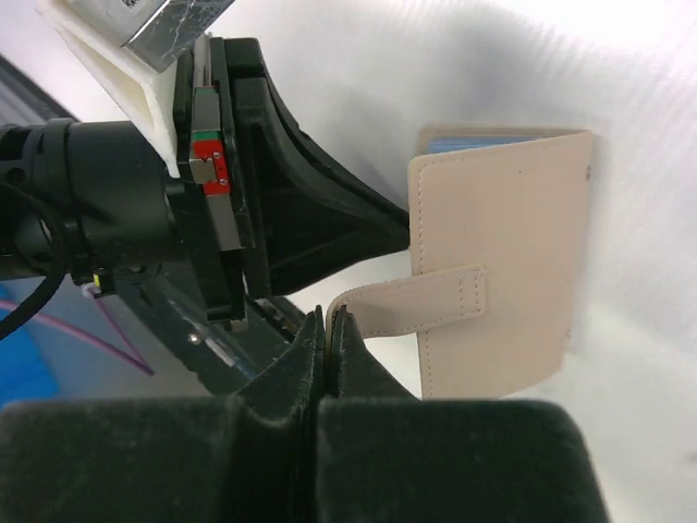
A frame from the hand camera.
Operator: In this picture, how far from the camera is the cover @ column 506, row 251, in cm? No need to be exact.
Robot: 16
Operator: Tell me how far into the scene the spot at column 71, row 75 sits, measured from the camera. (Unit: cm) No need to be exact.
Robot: 39
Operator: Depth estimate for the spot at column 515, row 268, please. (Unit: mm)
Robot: 167
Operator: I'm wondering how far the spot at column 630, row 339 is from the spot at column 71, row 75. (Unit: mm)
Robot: 475
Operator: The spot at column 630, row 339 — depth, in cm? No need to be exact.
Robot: 19
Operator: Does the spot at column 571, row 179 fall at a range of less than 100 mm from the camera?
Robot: No
